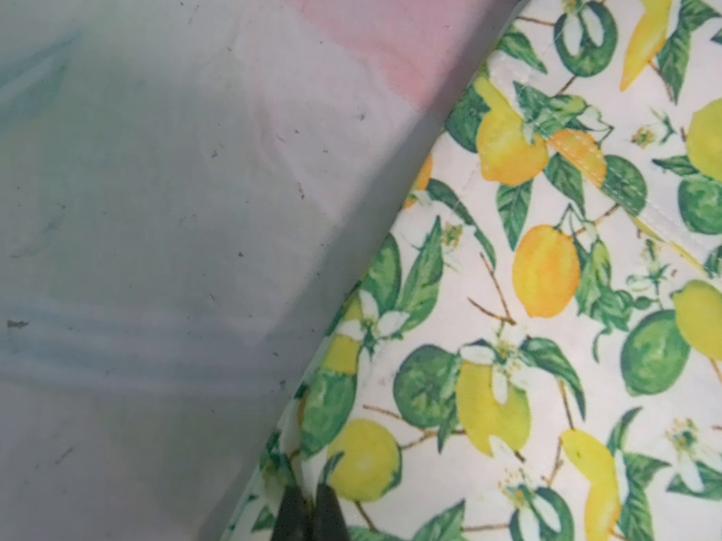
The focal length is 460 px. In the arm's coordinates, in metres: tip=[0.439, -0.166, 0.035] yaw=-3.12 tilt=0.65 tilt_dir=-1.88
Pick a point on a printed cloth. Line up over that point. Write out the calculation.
Printed cloth: pixel (661, 290)
Where the gripper would land: (297, 459)
Gap right in the picture ~ 0.110 m
Gap up in the picture ~ 0.037 m
Picture right, in the arm's axes = (cos(yaw), sin(yaw)) = (cos(-3.12), sin(-3.12)) = (-1.000, -0.022)
Picture up, in the arm's axes = (-sin(yaw), cos(yaw)) = (0.022, -1.000)
Move = gap right * picture right + gap up * picture up = 0.110 * (-1.000, -0.022) + 0.037 * (0.022, -1.000) = (-0.109, -0.039) m
Goal = tip + move = (0.439, -0.166) + (-0.109, -0.039) = (0.330, -0.205) m
Length of the move = sqrt((-0.109)**2 + (-0.039)**2) = 0.116 m
Lined up already (within 0.02 m)? 0.116 >= 0.02, so no
